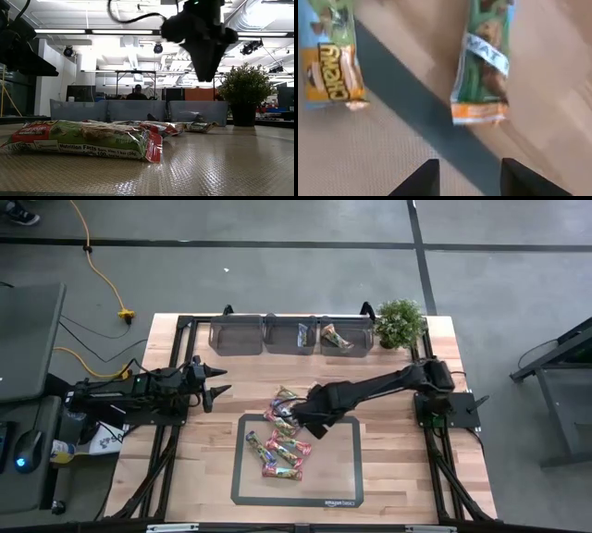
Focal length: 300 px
**Question:** How much up-down offset separates the green-wrapped granola bar seen at <483, 55> from the TCP's approach line in the tool frame in cm?
**Answer:** up: 2.9 cm

**Question:** I need the approach-axis distance from the fingertips to the green-wrapped granola bar seen at <483, 55>. I need it in cm.
**Answer:** 8.9 cm

**Question:** Would the gripper have to move left or right to meet the green-wrapped granola bar seen at <483, 55>?
**Answer:** right

